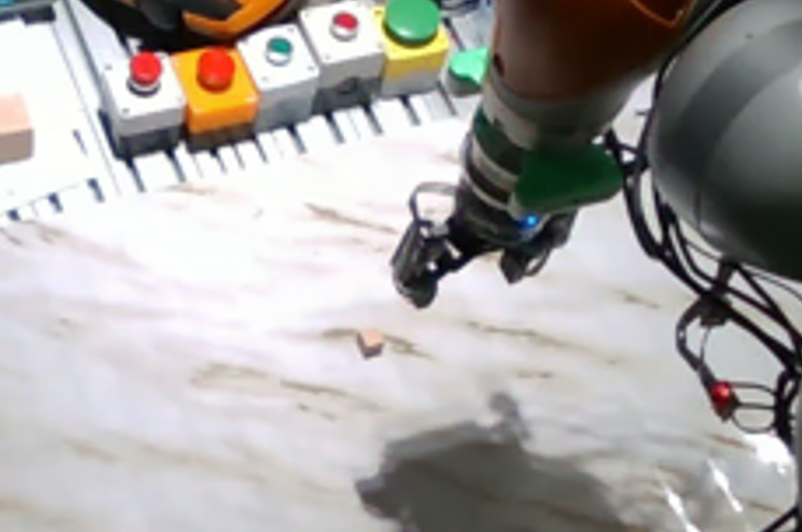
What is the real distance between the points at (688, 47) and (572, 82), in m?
0.15
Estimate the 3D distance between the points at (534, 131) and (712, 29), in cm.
22.1
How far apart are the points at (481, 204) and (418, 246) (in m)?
0.07
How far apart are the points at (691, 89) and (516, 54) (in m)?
0.19
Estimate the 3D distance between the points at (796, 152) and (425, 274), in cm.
47.4
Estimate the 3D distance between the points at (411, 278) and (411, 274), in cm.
0.5
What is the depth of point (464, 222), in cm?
122.8
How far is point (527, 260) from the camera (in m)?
1.32
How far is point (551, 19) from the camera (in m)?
0.98
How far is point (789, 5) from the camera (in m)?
0.87
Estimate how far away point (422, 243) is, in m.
1.23
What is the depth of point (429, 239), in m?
1.23
